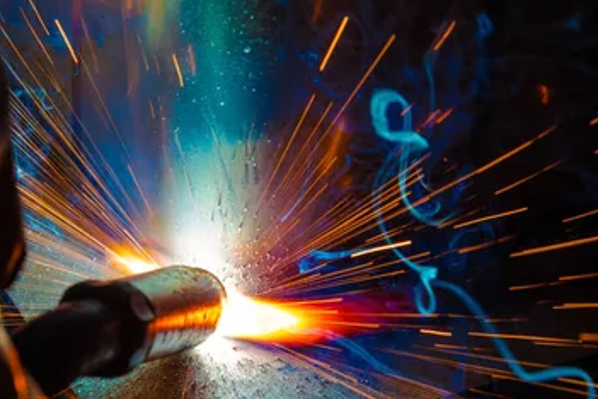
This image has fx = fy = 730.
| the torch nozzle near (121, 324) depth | 30.6 cm |
